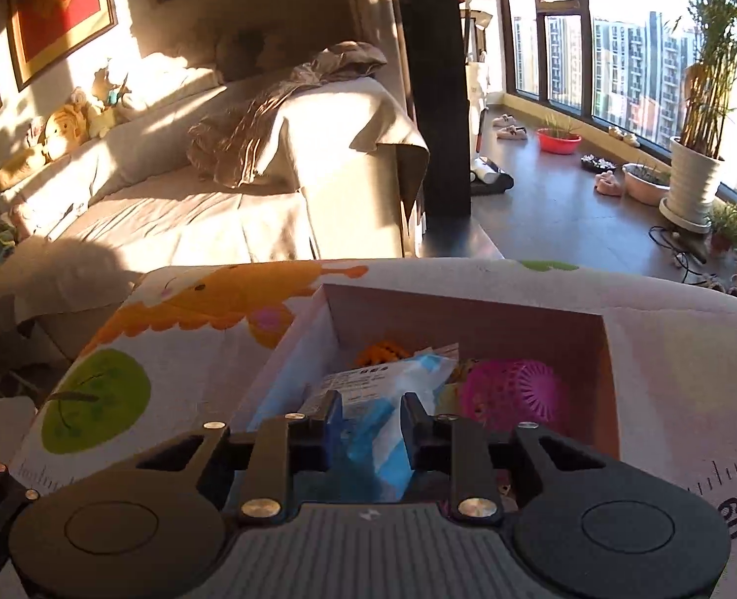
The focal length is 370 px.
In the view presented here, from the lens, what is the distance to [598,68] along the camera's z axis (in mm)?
1997

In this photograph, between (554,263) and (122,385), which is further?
(554,263)

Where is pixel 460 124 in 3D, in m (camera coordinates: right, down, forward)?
(0.350, -0.674, 1.275)

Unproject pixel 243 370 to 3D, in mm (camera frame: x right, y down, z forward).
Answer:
(-105, 59, 293)

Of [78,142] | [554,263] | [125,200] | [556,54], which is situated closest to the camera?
[554,263]

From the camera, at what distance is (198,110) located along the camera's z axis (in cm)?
114.4

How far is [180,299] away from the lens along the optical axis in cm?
39.3

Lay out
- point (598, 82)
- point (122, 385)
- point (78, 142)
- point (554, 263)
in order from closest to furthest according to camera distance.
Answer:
point (122, 385) < point (554, 263) < point (78, 142) < point (598, 82)

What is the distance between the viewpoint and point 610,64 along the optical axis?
6.098 feet

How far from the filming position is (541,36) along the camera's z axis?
7.949ft

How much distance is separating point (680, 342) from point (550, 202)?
161.7cm

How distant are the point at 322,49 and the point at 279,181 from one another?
771mm

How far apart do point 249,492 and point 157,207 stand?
1073mm

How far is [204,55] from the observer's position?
1.13m

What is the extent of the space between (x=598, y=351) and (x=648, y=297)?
15.3cm

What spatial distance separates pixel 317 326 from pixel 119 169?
150.1cm

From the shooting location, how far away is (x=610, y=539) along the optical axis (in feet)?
0.13

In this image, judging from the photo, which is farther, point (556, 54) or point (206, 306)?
point (556, 54)

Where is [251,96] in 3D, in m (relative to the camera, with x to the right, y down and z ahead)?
(-0.427, -0.747, 1.158)

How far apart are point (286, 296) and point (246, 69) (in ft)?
4.19

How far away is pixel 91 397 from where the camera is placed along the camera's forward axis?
11.20 inches

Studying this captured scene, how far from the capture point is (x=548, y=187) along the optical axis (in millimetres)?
1761

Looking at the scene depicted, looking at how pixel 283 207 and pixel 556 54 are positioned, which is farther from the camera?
pixel 556 54
